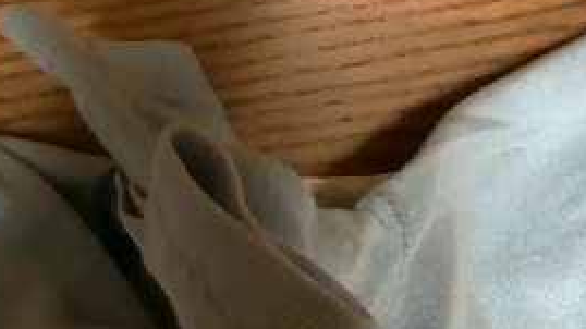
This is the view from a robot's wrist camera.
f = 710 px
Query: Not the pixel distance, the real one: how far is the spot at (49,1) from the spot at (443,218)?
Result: Somewhere around 10.5 centimetres.
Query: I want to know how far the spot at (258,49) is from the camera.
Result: Roughly 16.6 centimetres from the viewpoint.
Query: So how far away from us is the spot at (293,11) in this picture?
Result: Close to 16.5 centimetres.
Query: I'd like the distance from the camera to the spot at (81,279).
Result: I'd estimate 16.5 centimetres.
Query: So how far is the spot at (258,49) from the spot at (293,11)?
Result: I get 1.2 centimetres.
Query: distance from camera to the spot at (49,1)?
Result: 16.0 centimetres, roughly.
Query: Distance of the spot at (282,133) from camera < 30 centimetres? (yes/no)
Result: yes
